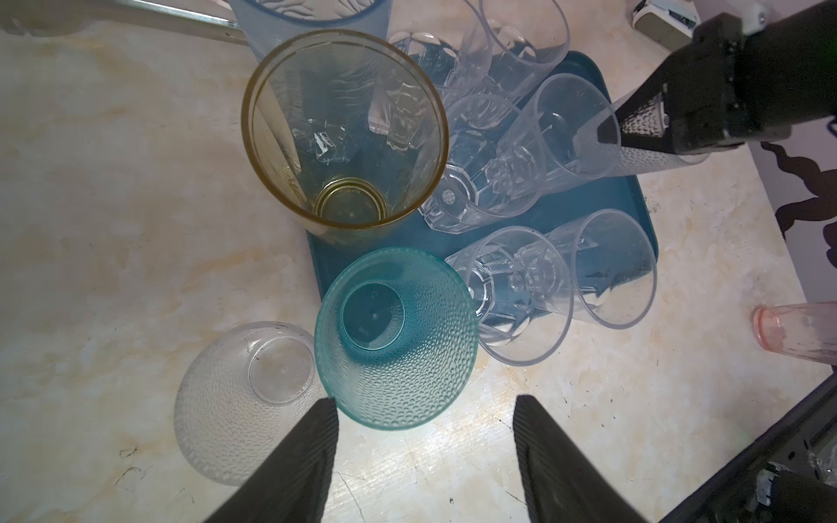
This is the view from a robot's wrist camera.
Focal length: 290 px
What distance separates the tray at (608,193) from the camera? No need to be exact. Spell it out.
thirty-five centimetres
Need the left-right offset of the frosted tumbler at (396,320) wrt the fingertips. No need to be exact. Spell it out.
left: two centimetres
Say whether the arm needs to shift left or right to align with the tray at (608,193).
right
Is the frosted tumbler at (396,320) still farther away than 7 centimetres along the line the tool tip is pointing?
yes
